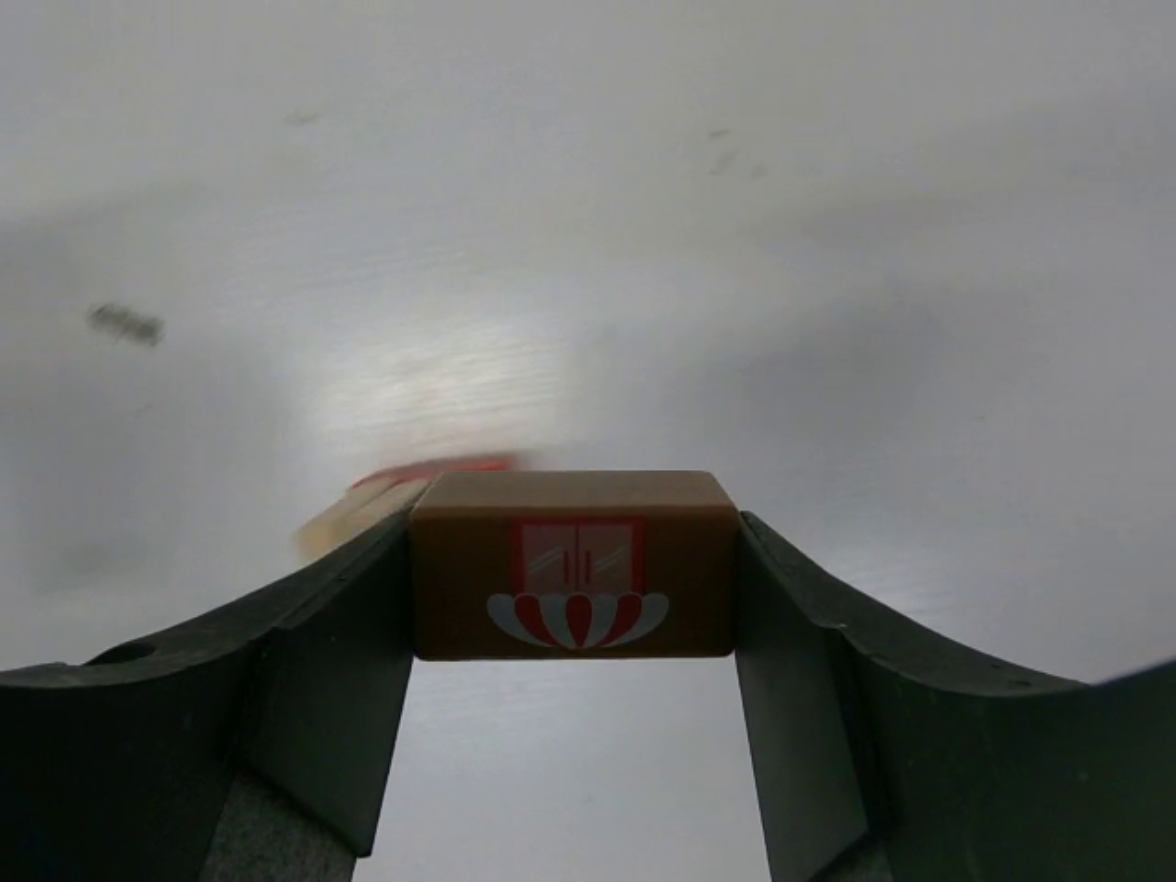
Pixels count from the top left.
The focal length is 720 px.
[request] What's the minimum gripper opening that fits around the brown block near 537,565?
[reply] Roughly 1.4 inches
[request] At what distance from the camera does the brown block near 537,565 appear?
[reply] Roughly 5.0 inches
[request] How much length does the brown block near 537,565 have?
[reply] Roughly 2.2 inches
